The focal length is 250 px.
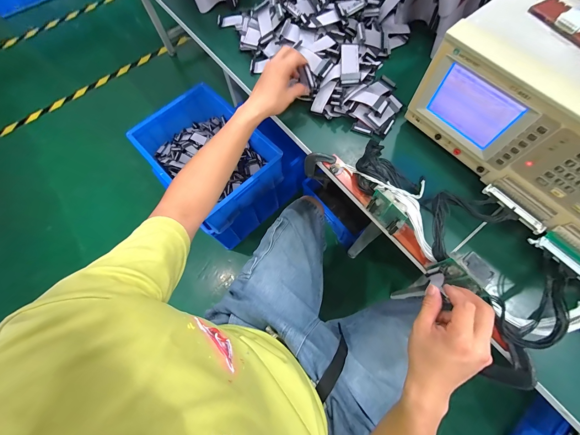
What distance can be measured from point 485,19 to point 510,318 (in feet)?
1.443

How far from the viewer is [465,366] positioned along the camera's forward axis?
0.940 ft

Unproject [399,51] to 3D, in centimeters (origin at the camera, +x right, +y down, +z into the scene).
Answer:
(26.0, -39.3, 59.4)

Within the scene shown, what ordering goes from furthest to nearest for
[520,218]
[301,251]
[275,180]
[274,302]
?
[275,180] > [301,251] > [274,302] > [520,218]

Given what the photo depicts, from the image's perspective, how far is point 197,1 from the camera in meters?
0.660

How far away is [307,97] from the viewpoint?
53.6cm

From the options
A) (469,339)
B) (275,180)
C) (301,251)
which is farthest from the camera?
(275,180)

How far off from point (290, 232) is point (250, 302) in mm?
213

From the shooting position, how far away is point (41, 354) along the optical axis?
183 mm

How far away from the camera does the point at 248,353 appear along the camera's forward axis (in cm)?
34.7

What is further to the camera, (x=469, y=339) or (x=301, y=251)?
(x=301, y=251)

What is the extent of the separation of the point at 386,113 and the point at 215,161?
1.149 ft

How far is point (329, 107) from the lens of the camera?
529 millimetres

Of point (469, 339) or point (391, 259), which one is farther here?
point (391, 259)

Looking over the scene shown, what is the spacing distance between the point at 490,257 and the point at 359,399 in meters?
0.352

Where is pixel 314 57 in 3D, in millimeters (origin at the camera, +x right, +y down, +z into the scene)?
(50, -327, 511)

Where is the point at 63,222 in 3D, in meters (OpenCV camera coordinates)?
(-1.247, 0.026, 1.380)

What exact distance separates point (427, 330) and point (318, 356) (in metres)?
0.218

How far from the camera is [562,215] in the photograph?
385 millimetres

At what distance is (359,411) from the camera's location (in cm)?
43.6

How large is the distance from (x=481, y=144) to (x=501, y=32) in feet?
0.510

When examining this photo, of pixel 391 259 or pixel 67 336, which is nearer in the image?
pixel 67 336

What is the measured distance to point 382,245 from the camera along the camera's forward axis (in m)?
1.111
